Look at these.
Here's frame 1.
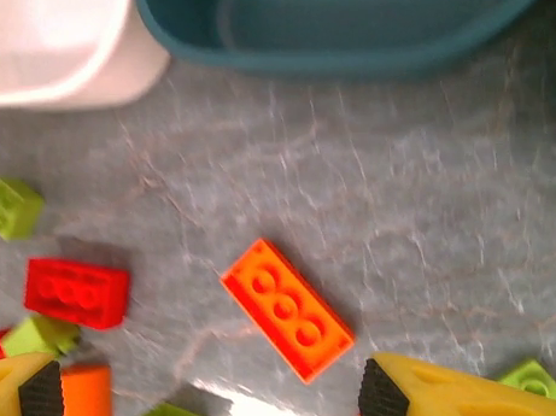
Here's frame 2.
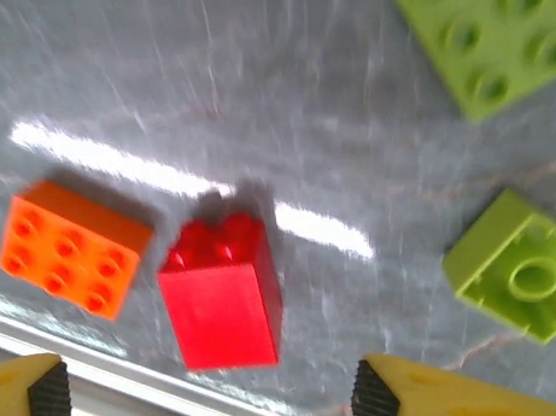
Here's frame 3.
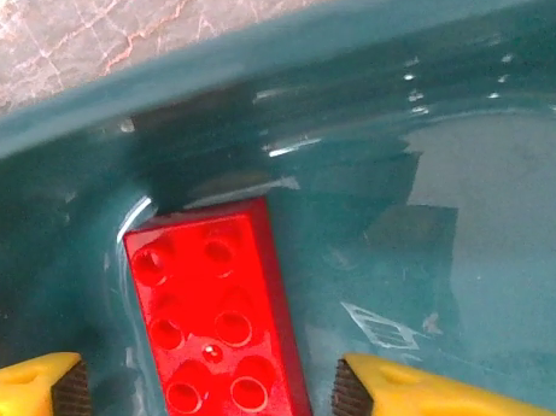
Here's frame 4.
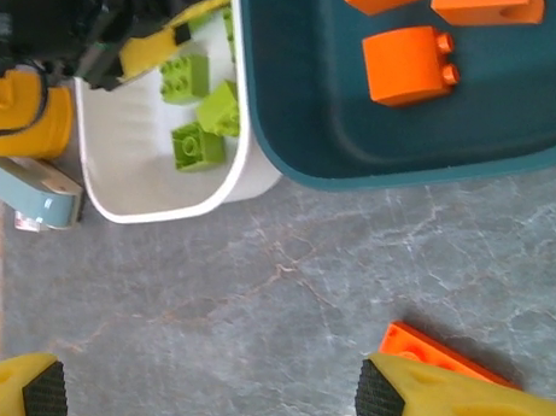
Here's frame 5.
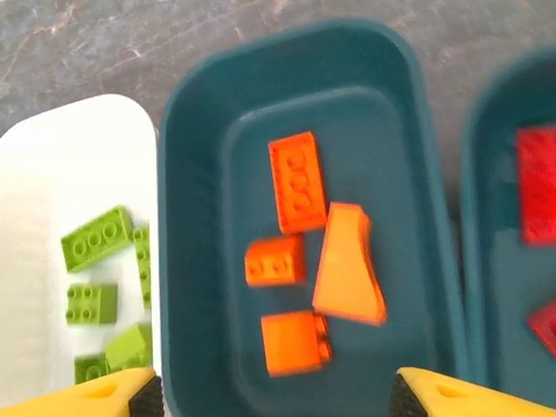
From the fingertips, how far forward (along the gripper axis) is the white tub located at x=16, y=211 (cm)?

26.5cm or so.

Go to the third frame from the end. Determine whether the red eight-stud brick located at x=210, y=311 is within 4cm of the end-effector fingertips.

Yes.

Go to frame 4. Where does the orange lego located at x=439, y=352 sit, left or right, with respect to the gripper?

I'm going with right.

